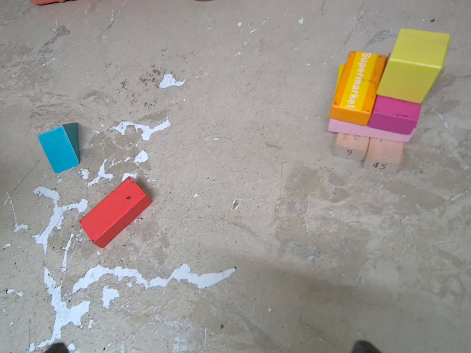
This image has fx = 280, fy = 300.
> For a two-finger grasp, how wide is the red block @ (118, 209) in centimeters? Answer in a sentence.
I'd estimate 3.2 cm.
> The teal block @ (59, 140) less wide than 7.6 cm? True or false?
True
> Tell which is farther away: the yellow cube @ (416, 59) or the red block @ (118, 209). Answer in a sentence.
The red block lies farther out.
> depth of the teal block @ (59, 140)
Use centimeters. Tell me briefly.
Somewhere near 29.5 cm.
